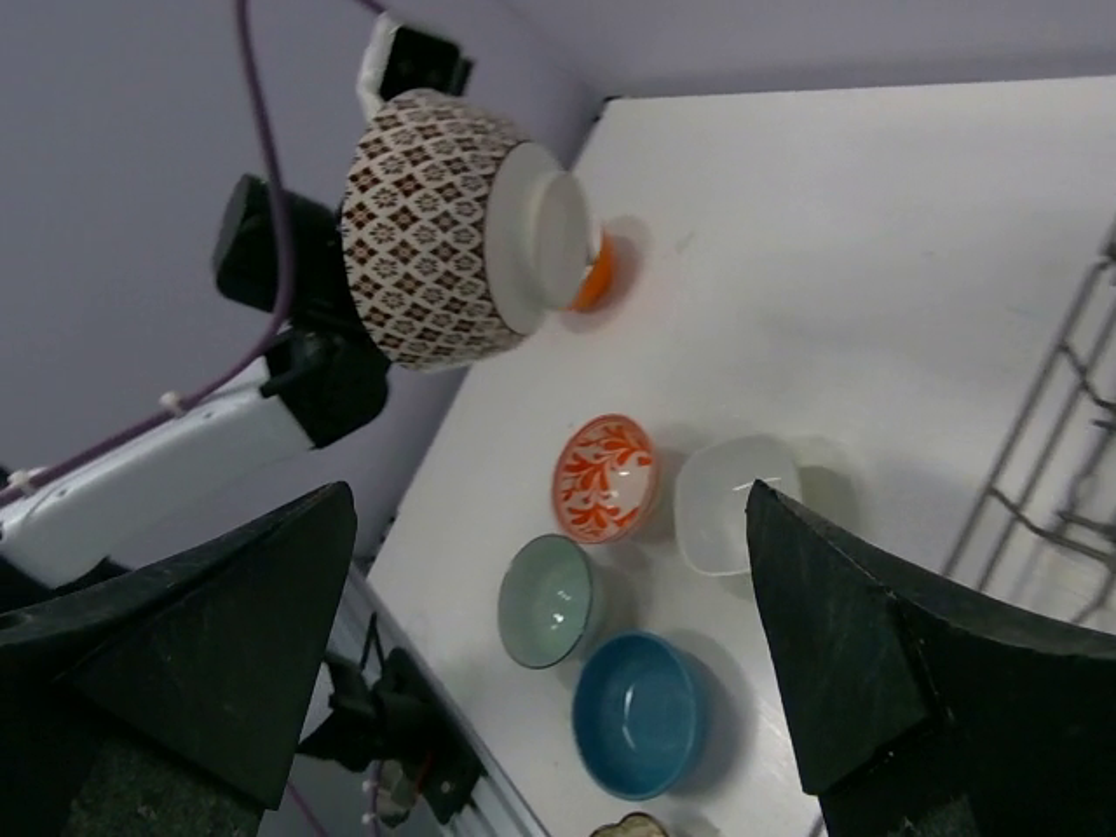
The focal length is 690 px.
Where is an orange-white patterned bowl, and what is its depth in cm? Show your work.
Pixel: (605, 471)
Opposite edges: (605, 415), (605, 541)
Size in the image = 541 - 415 = 126 px
Physical size ≈ 10.9 cm
Depth = focal length × physical size / size in the image = 690 × 10.9 / 126 = 59.7 cm
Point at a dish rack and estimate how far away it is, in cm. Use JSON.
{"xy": [1036, 541], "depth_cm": 40.0}
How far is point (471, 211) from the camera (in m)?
0.24
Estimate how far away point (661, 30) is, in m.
0.72
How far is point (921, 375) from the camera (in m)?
0.48
